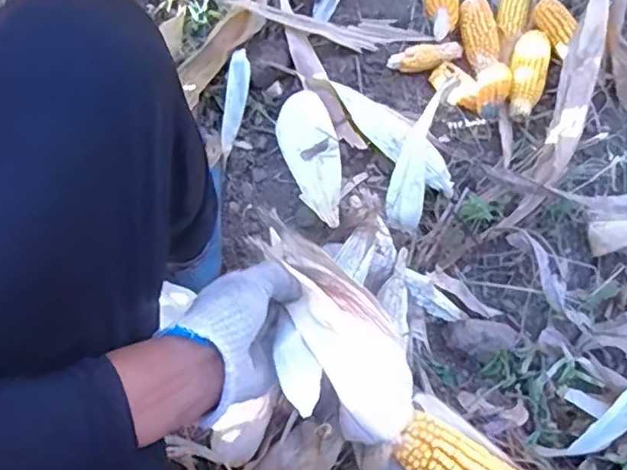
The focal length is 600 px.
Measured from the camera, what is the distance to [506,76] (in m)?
0.833

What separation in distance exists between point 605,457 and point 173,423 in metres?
0.539

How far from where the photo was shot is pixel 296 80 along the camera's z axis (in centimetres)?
86.5

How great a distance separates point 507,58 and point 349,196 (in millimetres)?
317

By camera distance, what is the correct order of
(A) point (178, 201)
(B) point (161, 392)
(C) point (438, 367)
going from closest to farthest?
(B) point (161, 392), (A) point (178, 201), (C) point (438, 367)

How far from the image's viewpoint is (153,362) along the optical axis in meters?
0.387

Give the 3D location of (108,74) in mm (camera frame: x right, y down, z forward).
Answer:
(-118, -93, 353)

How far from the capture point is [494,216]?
0.783 m

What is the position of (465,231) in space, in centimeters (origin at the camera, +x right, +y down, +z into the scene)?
(19.6, -0.5, 77.5)

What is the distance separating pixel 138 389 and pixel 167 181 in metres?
0.135

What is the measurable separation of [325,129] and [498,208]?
25.1 cm

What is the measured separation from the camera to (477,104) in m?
0.843

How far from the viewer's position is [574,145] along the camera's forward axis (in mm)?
745

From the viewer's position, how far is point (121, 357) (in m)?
0.385

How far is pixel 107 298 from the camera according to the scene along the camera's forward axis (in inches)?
15.42

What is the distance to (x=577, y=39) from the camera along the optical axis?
76.2 centimetres

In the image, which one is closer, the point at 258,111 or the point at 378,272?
the point at 378,272

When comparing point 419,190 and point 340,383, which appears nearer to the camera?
point 340,383

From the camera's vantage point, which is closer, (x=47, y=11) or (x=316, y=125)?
(x=47, y=11)

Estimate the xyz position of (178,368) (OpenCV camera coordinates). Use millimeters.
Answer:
(-87, 87, 391)

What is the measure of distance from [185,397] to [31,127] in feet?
0.628

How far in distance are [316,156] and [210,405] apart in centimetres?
45.4

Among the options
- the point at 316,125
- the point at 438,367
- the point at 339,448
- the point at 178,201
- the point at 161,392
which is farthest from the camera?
the point at 316,125
